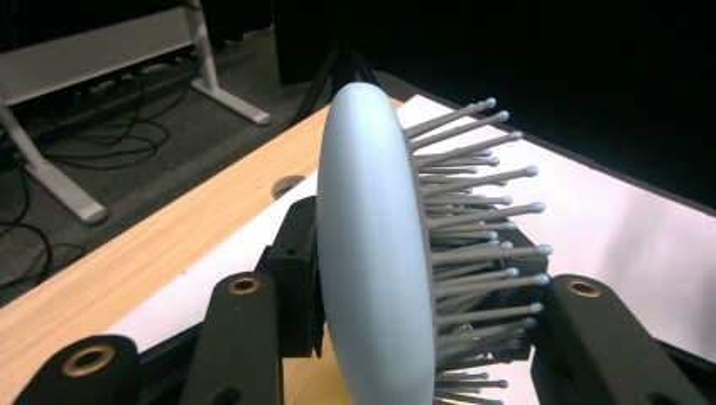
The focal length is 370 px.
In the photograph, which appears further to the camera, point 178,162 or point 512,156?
point 178,162

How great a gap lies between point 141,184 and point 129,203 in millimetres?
92

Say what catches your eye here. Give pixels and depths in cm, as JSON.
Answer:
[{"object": "hairbrush", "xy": [372, 253], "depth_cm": 5.9}]

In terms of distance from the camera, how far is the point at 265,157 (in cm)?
45.0

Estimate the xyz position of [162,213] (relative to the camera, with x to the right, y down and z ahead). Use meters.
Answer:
(-0.202, 0.011, 0.378)

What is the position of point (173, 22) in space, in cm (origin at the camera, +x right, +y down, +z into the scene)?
(-72.8, -70.9, 143.1)

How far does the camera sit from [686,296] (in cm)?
33.1

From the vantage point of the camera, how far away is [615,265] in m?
0.349

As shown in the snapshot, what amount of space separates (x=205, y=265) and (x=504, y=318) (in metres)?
0.292

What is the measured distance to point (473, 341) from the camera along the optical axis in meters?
0.077

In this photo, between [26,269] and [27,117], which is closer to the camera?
[26,269]

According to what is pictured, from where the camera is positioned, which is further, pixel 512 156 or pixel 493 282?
pixel 512 156

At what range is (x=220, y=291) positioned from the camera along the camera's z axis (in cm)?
6.9

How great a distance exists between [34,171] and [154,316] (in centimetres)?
134.3

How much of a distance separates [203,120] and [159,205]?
0.498 meters

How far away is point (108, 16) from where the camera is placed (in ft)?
4.165

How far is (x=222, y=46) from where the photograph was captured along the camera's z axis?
2.013 m

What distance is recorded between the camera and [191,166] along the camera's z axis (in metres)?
1.376
